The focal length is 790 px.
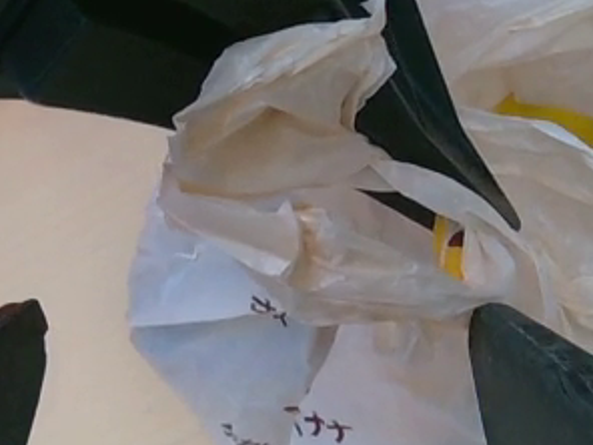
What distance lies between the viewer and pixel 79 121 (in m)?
0.492

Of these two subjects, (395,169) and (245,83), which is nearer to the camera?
(245,83)

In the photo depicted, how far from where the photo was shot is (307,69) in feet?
0.493

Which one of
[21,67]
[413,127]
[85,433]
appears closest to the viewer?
[21,67]

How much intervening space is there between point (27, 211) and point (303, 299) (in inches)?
15.12

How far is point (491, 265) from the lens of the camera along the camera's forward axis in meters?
0.180

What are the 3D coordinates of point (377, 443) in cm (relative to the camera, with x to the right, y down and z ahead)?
(2.6, 7.1, 25.1)

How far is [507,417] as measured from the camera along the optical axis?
129 millimetres

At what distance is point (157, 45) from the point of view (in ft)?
0.472

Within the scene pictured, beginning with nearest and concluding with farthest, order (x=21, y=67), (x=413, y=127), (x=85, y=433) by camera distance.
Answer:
1. (x=21, y=67)
2. (x=413, y=127)
3. (x=85, y=433)

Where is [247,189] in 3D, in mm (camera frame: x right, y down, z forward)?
(-10, -7, 159)

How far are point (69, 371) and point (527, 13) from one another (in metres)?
0.352

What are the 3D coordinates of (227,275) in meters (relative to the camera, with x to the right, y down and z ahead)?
(-0.027, 0.021, 0.310)

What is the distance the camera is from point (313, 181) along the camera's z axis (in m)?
0.166

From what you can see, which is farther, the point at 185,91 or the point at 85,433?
the point at 85,433

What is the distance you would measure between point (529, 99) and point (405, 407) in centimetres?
11.8

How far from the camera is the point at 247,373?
1.100 feet

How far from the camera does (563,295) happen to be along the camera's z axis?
0.697 ft

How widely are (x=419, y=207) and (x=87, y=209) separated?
0.337m

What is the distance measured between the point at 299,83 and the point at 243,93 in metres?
0.012

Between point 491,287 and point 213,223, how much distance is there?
0.066 m

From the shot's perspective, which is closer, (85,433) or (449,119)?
(449,119)

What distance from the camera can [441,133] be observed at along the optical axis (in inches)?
7.36
